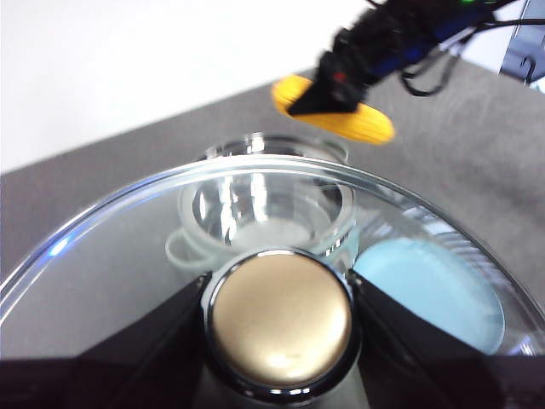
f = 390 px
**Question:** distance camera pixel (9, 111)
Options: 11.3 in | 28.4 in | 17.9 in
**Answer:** 28.4 in

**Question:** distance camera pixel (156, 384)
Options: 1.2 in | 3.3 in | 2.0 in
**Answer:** 3.3 in

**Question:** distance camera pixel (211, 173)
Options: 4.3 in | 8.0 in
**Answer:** 8.0 in

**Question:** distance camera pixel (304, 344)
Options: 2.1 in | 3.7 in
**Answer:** 3.7 in

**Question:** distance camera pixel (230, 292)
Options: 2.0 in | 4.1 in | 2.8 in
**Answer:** 4.1 in

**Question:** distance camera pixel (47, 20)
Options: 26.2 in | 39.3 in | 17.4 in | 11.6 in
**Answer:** 26.2 in

